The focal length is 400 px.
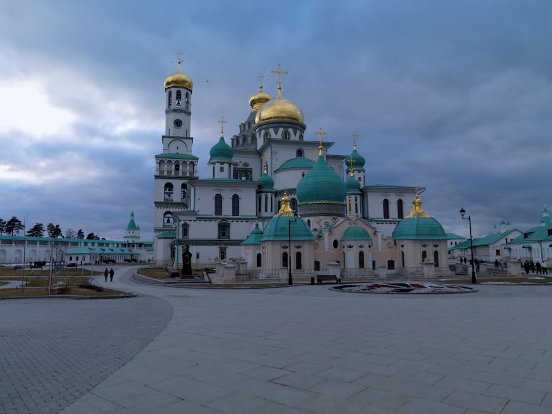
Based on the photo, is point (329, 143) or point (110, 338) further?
point (329, 143)

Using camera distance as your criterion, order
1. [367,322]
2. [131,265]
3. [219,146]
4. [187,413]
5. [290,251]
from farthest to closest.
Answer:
1. [131,265]
2. [219,146]
3. [290,251]
4. [367,322]
5. [187,413]

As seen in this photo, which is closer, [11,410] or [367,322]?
[11,410]

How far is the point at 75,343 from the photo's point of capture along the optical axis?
9242mm

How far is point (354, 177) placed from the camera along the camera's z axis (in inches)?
2265

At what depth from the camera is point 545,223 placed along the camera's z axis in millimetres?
73062

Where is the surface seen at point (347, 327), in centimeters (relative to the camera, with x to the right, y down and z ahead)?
(192, 323, 1073)

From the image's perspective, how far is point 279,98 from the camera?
6038 centimetres

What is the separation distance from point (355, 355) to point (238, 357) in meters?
2.26

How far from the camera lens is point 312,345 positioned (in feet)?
28.3

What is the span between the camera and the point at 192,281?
106 ft

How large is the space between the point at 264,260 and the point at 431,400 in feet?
101

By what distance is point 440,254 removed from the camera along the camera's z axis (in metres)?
36.6

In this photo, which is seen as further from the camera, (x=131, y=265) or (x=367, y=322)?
(x=131, y=265)

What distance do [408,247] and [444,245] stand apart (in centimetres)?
331

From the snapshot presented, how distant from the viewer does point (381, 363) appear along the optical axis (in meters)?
7.21

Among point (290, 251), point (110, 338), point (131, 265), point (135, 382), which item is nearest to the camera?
point (135, 382)

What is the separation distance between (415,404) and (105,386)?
4.58m

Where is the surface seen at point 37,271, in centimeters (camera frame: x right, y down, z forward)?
(-2764, 745, 4638)

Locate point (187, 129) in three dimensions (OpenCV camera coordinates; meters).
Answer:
(-14.53, -12.72, 65.69)

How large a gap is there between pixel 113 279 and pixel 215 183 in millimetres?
18463

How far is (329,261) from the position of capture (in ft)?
119

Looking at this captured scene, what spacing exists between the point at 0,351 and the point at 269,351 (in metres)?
5.74
